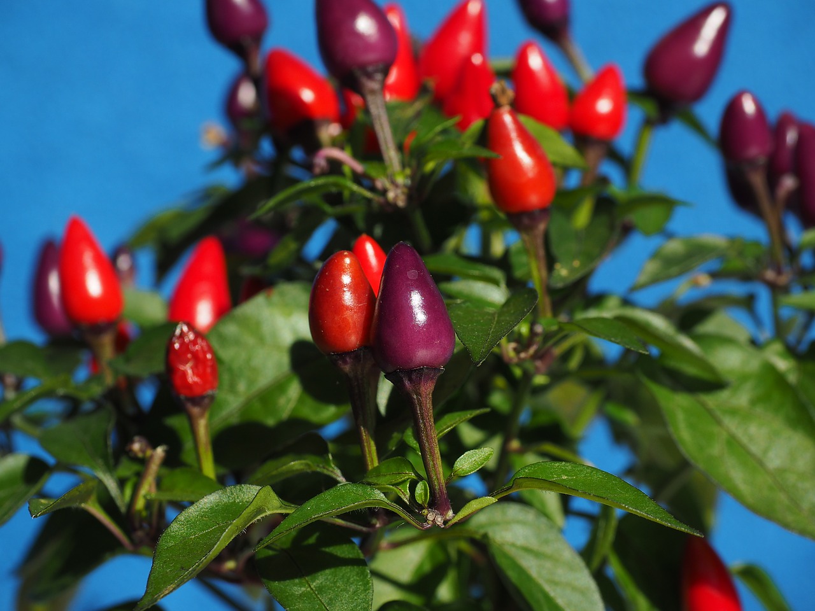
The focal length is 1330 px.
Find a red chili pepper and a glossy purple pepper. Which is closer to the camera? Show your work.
Red chili pepper: at (516, 162), depth ≈ 26.5 cm
Glossy purple pepper: at (410, 316), depth ≈ 21.9 cm
Compare the depths: 21.9 < 26.5
Answer: glossy purple pepper
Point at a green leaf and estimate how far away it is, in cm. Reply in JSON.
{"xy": [590, 489], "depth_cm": 21.7}
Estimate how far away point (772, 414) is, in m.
0.302
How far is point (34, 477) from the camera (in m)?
0.293
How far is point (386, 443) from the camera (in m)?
0.253
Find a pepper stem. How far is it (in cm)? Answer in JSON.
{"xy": [426, 434], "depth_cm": 23.1}
